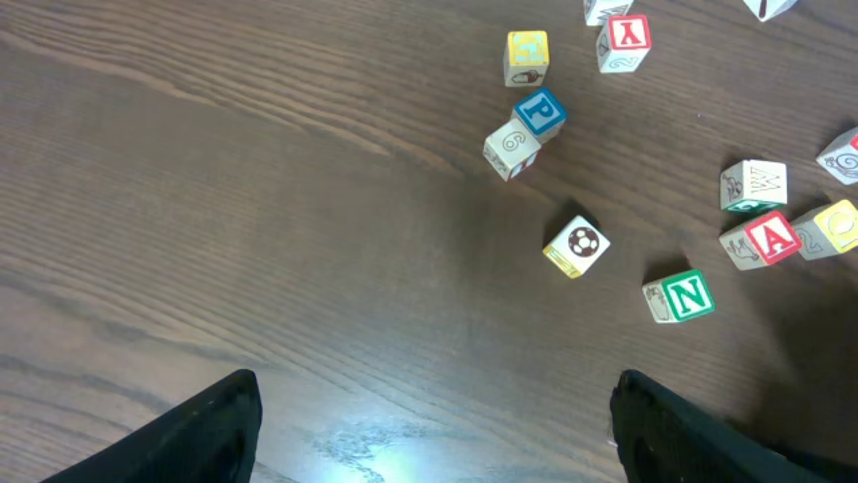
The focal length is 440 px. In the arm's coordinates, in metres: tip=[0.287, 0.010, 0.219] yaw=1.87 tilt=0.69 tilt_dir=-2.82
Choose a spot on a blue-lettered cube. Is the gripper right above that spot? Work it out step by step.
Blue-lettered cube: at (540, 113)
Going straight down, the gripper lands at: (434, 359)
Error right in the picture: about 0.077 m
Error up in the picture: about 0.179 m
Picture right, in the arm's axes = (cos(yaw), sin(yaw)) = (cos(1.87), sin(1.87)) = (-0.295, 0.956)
Picture up, in the arm's axes = (-sin(yaw), cos(yaw)) = (-0.956, -0.295)
Move = error right * picture right + error up * picture up = 0.077 * (-0.295, 0.956) + 0.179 * (-0.956, -0.295) = (-0.194, 0.021) m
New position = tip + move = (0.287, 0.010) + (-0.194, 0.021) = (0.093, 0.031) m
Distance to move = sqrt((-0.194)^2 + 0.021^2) = 0.195 m
Lined up (within 0.02 m)? 0.195 >= 0.02, so no
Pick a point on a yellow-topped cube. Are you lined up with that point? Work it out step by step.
Yellow-topped cube: at (526, 55)
Going straight down, the gripper lands at: (434, 359)
Error right in the picture: about 0.068 m
Error up in the picture: about 0.228 m
Picture right, in the arm's axes = (cos(yaw), sin(yaw)) = (cos(1.87), sin(1.87)) = (-0.295, 0.956)
Picture up, in the arm's axes = (-sin(yaw), cos(yaw)) = (-0.956, -0.295)
Move = error right * picture right + error up * picture up = 0.068 * (-0.295, 0.956) + 0.228 * (-0.956, -0.295) = (-0.238, -0.002) m
New position = tip + move = (0.287, 0.010) + (-0.238, -0.002) = (0.049, 0.008) m
Distance to move = sqrt((-0.238)^2 + (-0.002)^2) = 0.238 m
Lined up (within 0.02 m)? 0.238 >= 0.02, so no
